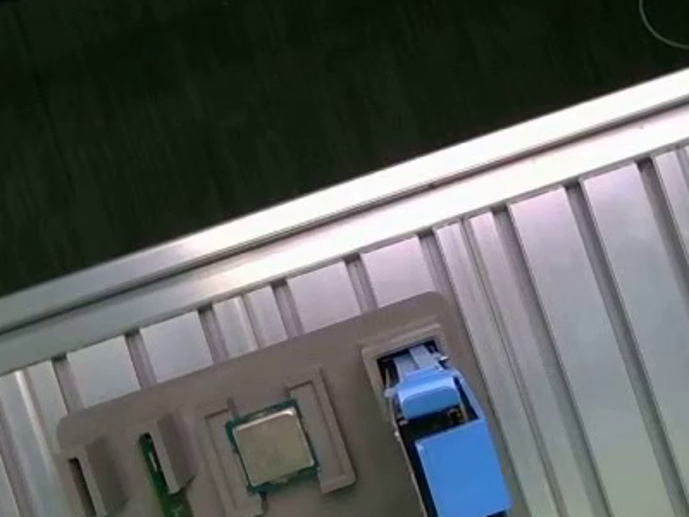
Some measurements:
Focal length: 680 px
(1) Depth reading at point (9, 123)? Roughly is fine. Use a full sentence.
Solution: The depth of point (9, 123) is 1.21 m.
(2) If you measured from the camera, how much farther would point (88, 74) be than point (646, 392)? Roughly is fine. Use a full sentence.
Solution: The additional distance from the camera to point (88, 74), beyond point (646, 392), is 0.86 m.
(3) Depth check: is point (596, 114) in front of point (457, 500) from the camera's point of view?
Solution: no
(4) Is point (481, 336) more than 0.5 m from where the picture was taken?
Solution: no
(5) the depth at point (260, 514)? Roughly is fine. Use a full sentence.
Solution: Measured from the camera, point (260, 514) is 0.33 m away.
